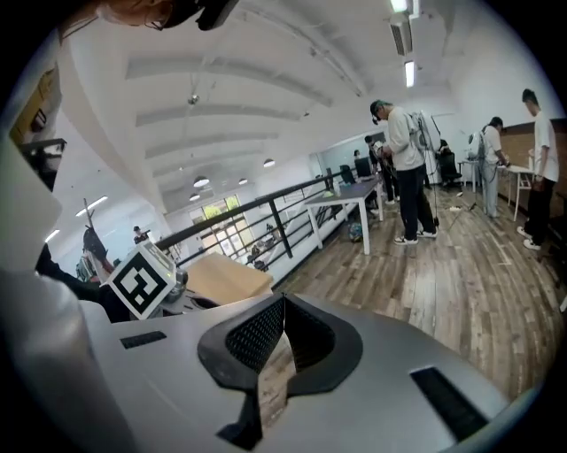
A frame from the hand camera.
depth of the spot at (339, 217)
Answer in metres. Roughly is fine.
Roughly 2.7 m
Compute the norm of the vector from the spot at (339, 217) to the spot at (168, 154). Answer in metres. Roughly is fine.
Roughly 5.0 m
Which is nearest the camera out of the spot at (353, 218) and the spot at (275, 281)?
The spot at (275, 281)
The spot at (178, 143) is less than 1 m from camera, true? Return a boolean.
False
distance from camera to the spot at (264, 103)? Answer in metres. Roughly is fine.
Roughly 2.9 m
